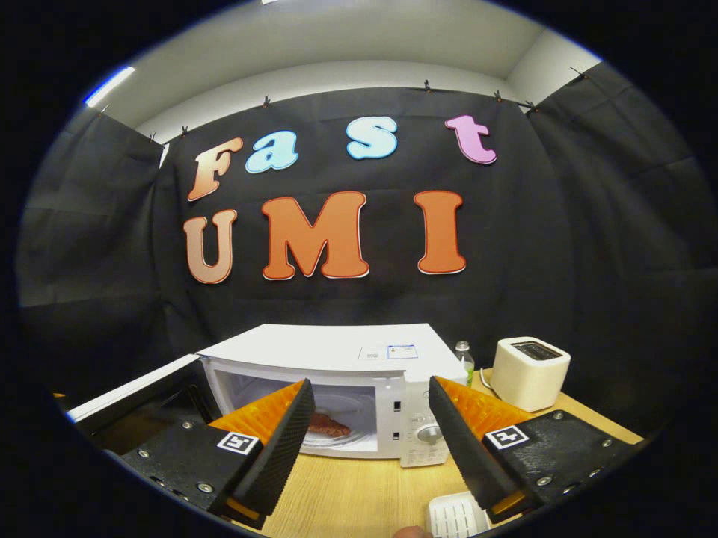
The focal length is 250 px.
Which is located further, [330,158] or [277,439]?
[330,158]

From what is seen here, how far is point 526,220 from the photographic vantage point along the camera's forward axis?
2.274 ft

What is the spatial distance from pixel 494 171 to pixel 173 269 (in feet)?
4.702

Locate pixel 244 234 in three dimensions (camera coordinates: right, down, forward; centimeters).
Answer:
(-41.2, -14.3, 78.1)

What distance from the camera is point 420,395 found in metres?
0.236

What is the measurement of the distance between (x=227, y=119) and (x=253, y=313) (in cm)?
108.3

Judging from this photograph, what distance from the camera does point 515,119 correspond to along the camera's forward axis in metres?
0.710

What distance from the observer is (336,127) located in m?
0.774

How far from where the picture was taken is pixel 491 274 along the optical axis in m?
0.703

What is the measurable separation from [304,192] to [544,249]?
2.912 feet

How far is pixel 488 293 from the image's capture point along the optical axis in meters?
0.703

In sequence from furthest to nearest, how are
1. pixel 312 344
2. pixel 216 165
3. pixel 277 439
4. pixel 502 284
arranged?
pixel 216 165 > pixel 502 284 > pixel 312 344 > pixel 277 439

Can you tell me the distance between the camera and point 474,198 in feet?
2.363

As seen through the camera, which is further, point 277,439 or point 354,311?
point 354,311

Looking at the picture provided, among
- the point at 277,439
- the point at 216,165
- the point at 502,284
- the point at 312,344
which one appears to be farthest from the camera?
the point at 216,165

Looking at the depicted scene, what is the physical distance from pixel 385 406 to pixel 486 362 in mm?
631

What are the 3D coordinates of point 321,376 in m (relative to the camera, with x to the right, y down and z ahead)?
(-0.049, 0.158, 0.278)

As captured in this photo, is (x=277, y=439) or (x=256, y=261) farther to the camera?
(x=256, y=261)

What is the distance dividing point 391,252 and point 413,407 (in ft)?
1.820

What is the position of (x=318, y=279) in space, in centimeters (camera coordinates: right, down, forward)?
(-12.8, 3.6, 75.3)

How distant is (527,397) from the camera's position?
1.095 ft

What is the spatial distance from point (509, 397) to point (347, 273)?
1.983 ft

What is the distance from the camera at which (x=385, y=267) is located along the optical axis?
28.85 inches
